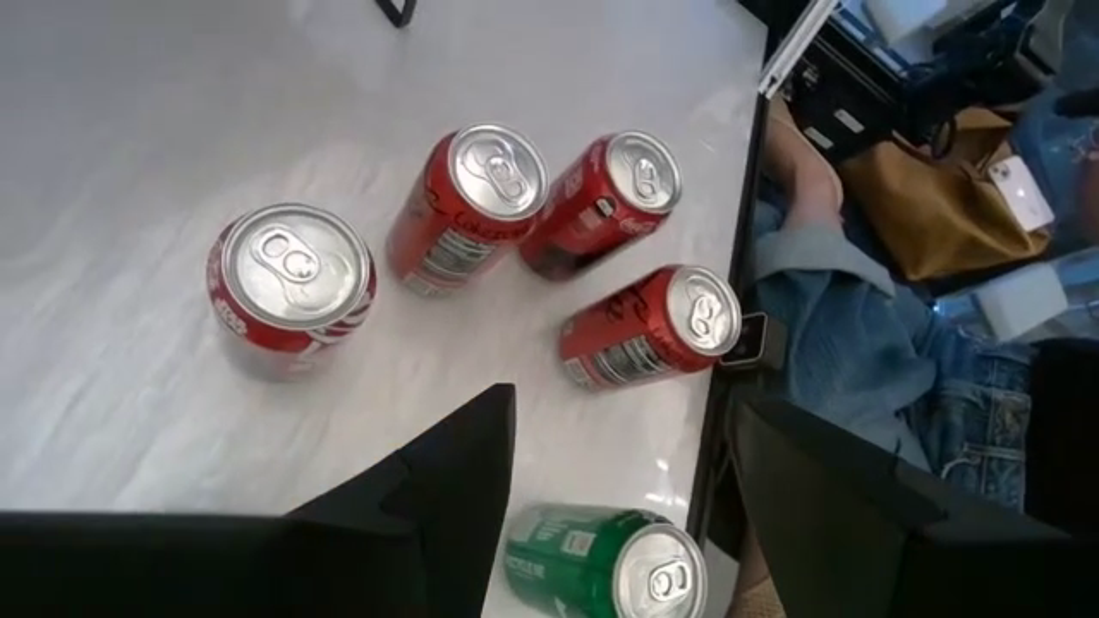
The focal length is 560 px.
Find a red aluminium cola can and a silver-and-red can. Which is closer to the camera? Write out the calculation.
Red aluminium cola can: pixel (612, 198), depth: about 31.9 cm
Silver-and-red can: pixel (292, 280), depth: about 21.9 cm
Depths: 21.9 < 31.9
Closer: silver-and-red can
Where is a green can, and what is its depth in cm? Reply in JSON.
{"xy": [601, 563], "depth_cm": 26.4}
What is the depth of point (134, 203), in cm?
30.8
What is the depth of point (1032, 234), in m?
0.988
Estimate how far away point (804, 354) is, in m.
0.460
